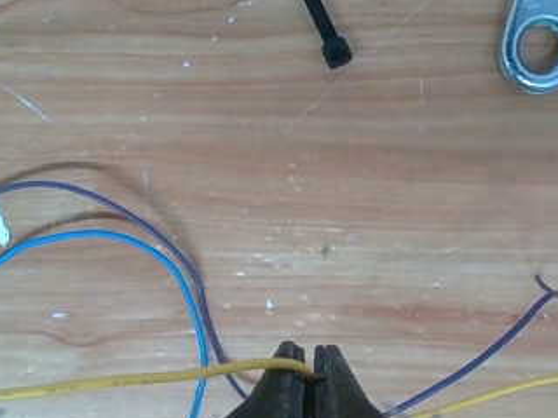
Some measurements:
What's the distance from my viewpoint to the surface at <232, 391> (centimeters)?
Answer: The camera is 23.1 centimeters from the surface at <232, 391>.
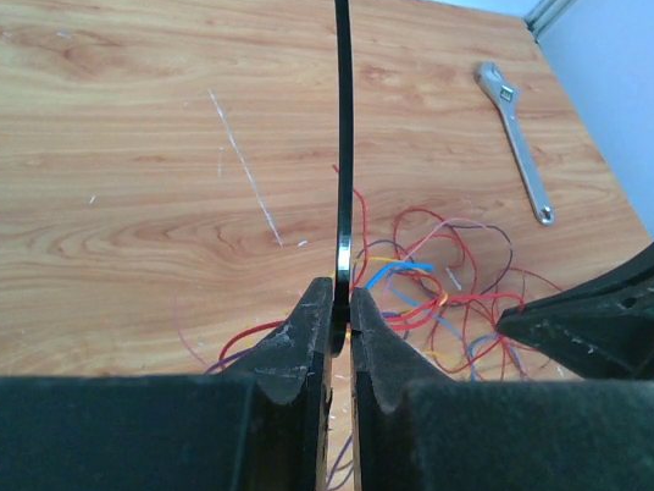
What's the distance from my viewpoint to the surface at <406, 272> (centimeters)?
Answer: The camera is 44.2 centimeters from the surface at <406, 272>.
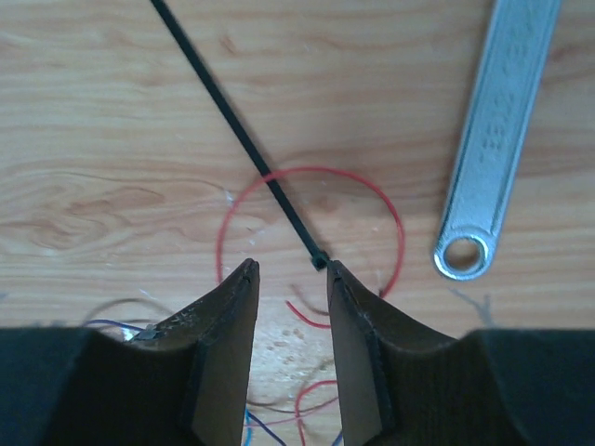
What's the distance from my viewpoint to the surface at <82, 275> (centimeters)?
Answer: The camera is 19.7 centimeters from the surface at <82, 275>.
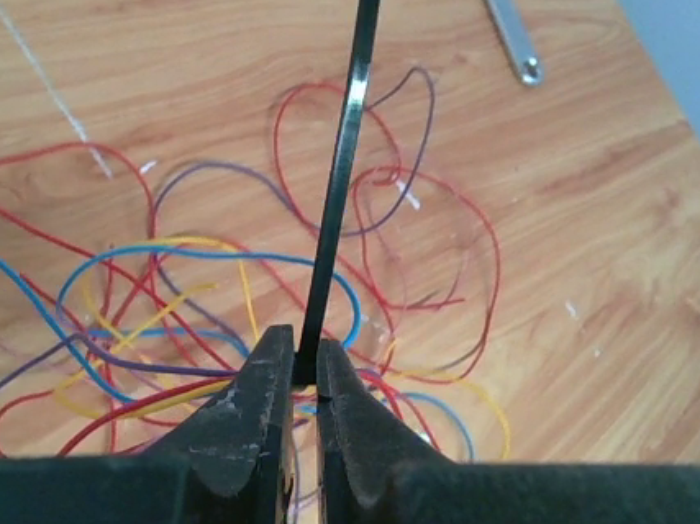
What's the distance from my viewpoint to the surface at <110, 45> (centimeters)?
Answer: The camera is 31.3 centimeters from the surface at <110, 45>.
